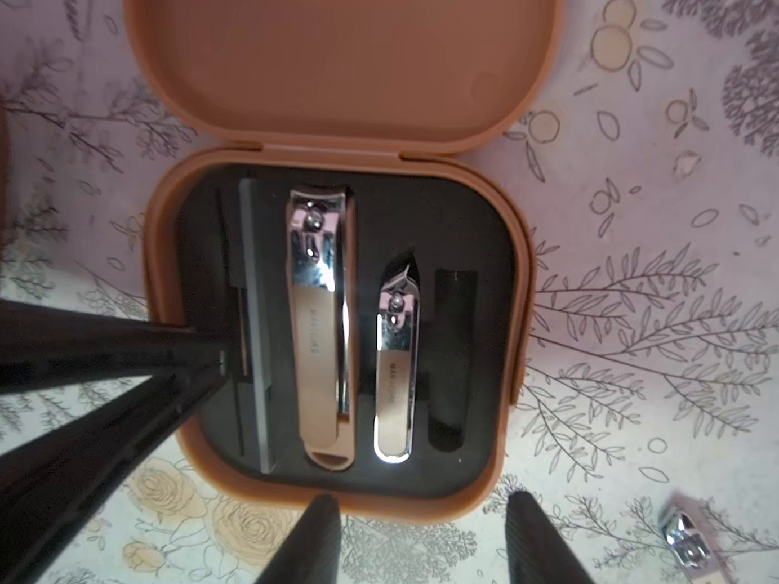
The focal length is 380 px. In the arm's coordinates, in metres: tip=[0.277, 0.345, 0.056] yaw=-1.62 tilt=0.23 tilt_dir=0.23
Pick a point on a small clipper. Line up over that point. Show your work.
Small clipper: at (395, 370)
Where the gripper would land: (429, 441)
Error right in the image ≈ -0.010 m
Error up in the image ≈ 0.026 m
Image right, in the arm's axes = (cos(yaw), sin(yaw)) = (cos(-1.62), sin(-1.62)) = (-0.049, -0.999)
Image up, in the arm's axes = (-sin(yaw), cos(yaw)) = (0.999, -0.049)
Move = error right * image right + error up * image up = -0.010 * (-0.049, -0.999) + 0.026 * (0.999, -0.049) = (0.026, 0.009) m
Target = tip + move = (0.277, 0.345) + (0.026, 0.009) = (0.303, 0.354) m
Length of the move = sqrt(0.026^2 + 0.009^2) = 0.028 m
Lined up to begin with (within 0.02 m)? 0.028 >= 0.02, so no
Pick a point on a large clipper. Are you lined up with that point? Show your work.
Large clipper: at (321, 323)
Where the gripper would land: (429, 441)
Error right in the image ≈ -0.032 m
Error up in the image ≈ 0.040 m
Image right, in the arm's axes = (cos(yaw), sin(yaw)) = (cos(-1.62), sin(-1.62)) = (-0.049, -0.999)
Image up, in the arm's axes = (-sin(yaw), cos(yaw)) = (0.999, -0.049)
Move = error right * image right + error up * image up = -0.032 * (-0.049, -0.999) + 0.040 * (0.999, -0.049) = (0.042, 0.030) m
Target = tip + move = (0.277, 0.345) + (0.042, 0.030) = (0.319, 0.375) m
Length of the move = sqrt(0.042^2 + 0.030^2) = 0.052 m
Lined up (within 0.02 m)? 0.052 >= 0.02, so no
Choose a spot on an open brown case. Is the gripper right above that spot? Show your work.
Open brown case: at (343, 60)
Where the gripper would land: (429, 441)
Error right in the image ≈ -0.023 m
Error up in the image ≈ 0.106 m
Image right, in the arm's axes = (cos(yaw), sin(yaw)) = (cos(-1.62), sin(-1.62)) = (-0.049, -0.999)
Image up, in the arm's axes = (-sin(yaw), cos(yaw)) = (0.999, -0.049)
Move = error right * image right + error up * image up = -0.023 * (-0.049, -0.999) + 0.106 * (0.999, -0.049) = (0.107, 0.018) m
Target = tip + move = (0.277, 0.345) + (0.107, 0.018) = (0.384, 0.363) m
Length of the move = sqrt(0.107^2 + 0.018^2) = 0.109 m
Lined up (within 0.02 m)? 0.109 >= 0.02, so no
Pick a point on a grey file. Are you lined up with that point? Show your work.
Grey file: at (255, 323)
Where the gripper would land: (429, 441)
Error right in the image ≈ -0.053 m
Error up in the image ≈ 0.039 m
Image right, in the arm's axes = (cos(yaw), sin(yaw)) = (cos(-1.62), sin(-1.62)) = (-0.049, -0.999)
Image up, in the arm's axes = (-sin(yaw), cos(yaw)) = (0.999, -0.049)
Move = error right * image right + error up * image up = -0.053 * (-0.049, -0.999) + 0.039 * (0.999, -0.049) = (0.042, 0.051) m
Target = tip + move = (0.277, 0.345) + (0.042, 0.051) = (0.319, 0.396) m
Length of the move = sqrt(0.042^2 + 0.051^2) = 0.066 m
Lined up (within 0.02 m)? 0.066 >= 0.02, so no
